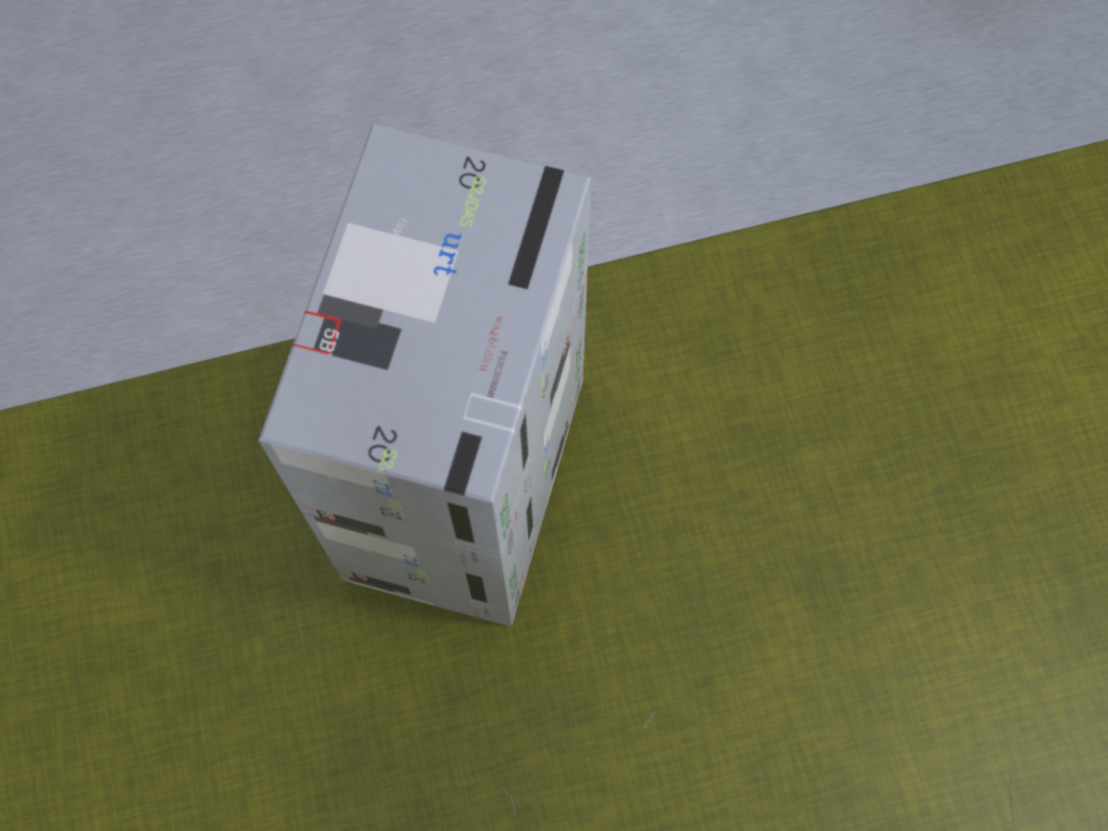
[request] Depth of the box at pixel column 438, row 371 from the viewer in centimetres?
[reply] 38.0 centimeters
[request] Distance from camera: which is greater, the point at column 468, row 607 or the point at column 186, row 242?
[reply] The point at column 186, row 242
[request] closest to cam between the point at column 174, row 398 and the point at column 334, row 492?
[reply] The point at column 334, row 492
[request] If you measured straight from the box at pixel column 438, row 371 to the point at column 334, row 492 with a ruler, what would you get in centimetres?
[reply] 4.9 centimeters
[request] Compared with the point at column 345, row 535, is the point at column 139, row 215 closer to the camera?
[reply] No
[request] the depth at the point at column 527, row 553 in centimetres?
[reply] 50.3 centimeters
